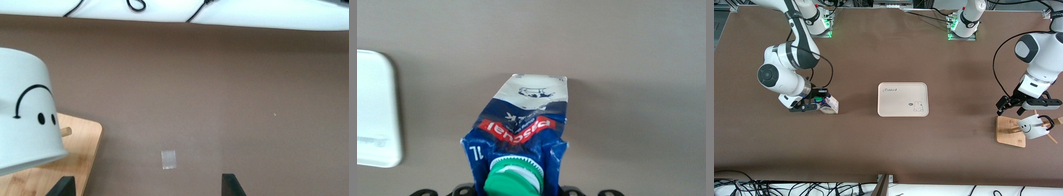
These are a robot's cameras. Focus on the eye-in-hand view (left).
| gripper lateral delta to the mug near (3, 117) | 9.8 centimeters left |
